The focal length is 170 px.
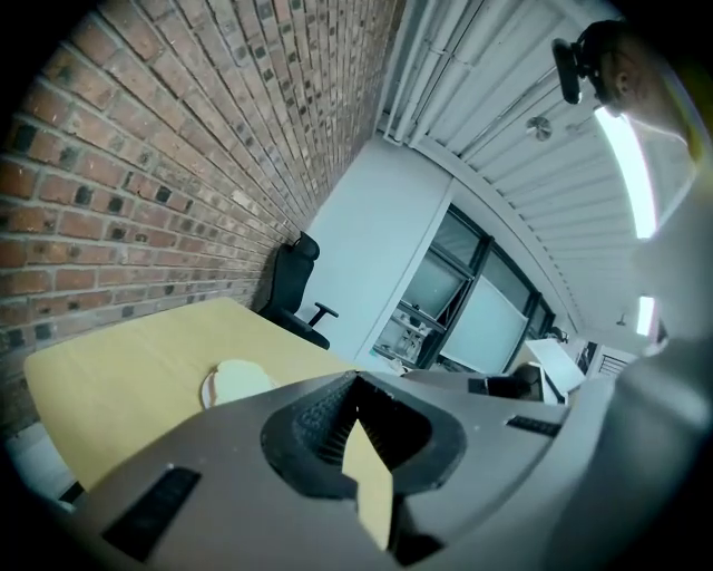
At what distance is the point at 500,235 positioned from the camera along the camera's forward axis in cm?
201.7

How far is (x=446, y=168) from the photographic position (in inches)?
64.23

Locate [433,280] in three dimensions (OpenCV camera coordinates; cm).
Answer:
(103.4, -9.2, 215.3)

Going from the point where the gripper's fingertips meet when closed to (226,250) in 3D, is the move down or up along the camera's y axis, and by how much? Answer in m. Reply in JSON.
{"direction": "up", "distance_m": 0.226}

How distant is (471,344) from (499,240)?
1.690m

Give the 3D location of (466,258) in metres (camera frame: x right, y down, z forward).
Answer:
(1.628, -0.436, 2.240)

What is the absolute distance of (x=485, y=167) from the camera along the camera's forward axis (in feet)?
4.873

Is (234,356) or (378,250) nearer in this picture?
(234,356)

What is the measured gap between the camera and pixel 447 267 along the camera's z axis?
84.75 inches

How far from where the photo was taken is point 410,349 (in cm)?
214.5

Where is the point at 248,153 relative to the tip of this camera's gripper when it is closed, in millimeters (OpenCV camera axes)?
(-411, -552, 350)

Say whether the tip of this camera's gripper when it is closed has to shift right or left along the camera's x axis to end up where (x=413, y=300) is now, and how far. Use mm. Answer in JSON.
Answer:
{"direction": "right", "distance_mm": 740}

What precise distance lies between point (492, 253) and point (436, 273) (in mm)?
1181

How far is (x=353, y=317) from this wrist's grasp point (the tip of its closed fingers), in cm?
161.7

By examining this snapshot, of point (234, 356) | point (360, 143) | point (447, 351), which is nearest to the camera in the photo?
point (234, 356)

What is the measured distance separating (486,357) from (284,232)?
338.8 cm

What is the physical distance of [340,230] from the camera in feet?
5.358

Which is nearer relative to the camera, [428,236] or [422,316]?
[428,236]

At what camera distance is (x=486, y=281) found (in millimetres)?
2211

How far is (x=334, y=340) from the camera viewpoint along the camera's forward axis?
5.588 ft

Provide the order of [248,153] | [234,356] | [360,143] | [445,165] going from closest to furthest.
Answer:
[234,356] < [248,153] < [360,143] < [445,165]

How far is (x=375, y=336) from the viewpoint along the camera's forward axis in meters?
1.749

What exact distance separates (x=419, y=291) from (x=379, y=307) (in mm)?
744

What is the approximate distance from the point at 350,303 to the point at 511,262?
284.5 centimetres

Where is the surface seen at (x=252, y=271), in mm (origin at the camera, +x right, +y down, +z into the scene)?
(-691, -103, 997)

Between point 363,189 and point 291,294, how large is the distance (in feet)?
4.271

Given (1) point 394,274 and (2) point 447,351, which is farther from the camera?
(2) point 447,351
